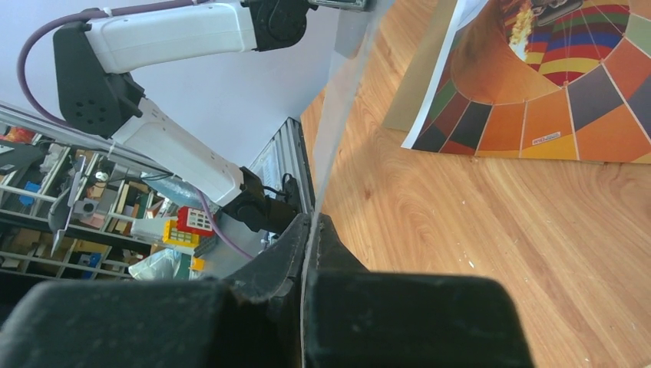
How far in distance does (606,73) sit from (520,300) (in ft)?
0.73

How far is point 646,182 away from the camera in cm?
25.4

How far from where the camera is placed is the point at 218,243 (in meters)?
0.93

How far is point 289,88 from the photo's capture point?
0.79 m

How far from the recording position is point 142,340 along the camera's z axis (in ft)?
0.10

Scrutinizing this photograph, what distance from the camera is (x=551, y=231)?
29.3cm

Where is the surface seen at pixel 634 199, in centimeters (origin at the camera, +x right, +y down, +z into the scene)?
(24.5, 1.4, 25.5)

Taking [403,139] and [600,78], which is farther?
[403,139]

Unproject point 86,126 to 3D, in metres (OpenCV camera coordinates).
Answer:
(-0.288, -0.069, 0.398)

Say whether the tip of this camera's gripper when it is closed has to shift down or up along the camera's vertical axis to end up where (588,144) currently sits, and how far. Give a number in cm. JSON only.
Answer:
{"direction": "up", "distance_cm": 5.1}

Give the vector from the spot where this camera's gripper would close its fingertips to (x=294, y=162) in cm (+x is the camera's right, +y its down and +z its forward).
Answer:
(-5.6, -6.1, 59.2)

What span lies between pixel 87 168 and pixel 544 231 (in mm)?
949

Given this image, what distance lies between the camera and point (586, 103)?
0.987 feet

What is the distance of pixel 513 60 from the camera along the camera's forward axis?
381 mm

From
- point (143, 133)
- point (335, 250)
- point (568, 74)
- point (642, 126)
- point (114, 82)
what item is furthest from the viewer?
point (143, 133)

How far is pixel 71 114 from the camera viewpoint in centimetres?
38.6

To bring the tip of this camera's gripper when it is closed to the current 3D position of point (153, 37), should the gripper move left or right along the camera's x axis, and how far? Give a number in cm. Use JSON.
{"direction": "left", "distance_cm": 18.5}

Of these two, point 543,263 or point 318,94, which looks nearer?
point 543,263

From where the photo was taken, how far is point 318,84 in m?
0.79

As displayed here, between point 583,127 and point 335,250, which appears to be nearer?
point 335,250

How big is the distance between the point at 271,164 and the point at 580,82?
2.100 ft

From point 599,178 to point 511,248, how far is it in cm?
9.4

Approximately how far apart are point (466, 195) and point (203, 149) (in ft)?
1.24

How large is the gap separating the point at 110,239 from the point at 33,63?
4134 millimetres

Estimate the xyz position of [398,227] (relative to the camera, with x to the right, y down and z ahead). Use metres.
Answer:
(0.100, 0.060, 0.436)

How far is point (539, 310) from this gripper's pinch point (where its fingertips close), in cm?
25.0

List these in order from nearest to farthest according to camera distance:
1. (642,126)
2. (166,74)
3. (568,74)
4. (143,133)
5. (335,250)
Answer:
(335,250) → (642,126) → (568,74) → (143,133) → (166,74)
